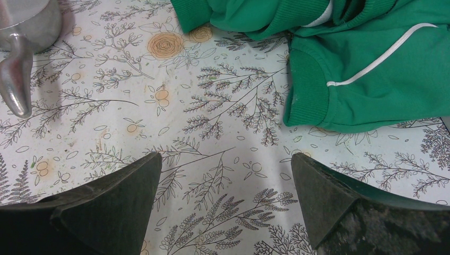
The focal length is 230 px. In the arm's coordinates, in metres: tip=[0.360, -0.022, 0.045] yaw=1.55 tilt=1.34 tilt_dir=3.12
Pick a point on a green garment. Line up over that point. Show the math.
Green garment: pixel (369, 47)
Going straight down, the gripper lands at: (226, 176)
Gap right in the picture: about 0.111 m
Gap up in the picture: about 0.083 m
Picture right, in the arm's axes = (cos(yaw), sin(yaw)) = (cos(1.55), sin(1.55)) = (0.021, 1.000)
Picture up, in the arm's axes = (-sin(yaw), cos(yaw)) = (-1.000, 0.021)
Move = gap right * picture right + gap up * picture up = 0.111 * (0.021, 1.000) + 0.083 * (-1.000, 0.021) = (-0.081, 0.113) m
Goal = tip + move = (0.360, -0.022) + (-0.081, 0.113) = (0.279, 0.091) m
Distance to move = sqrt((-0.081)^2 + 0.113^2) = 0.139 m
Already lined up (within 0.02 m)? 0.139 >= 0.02, so no
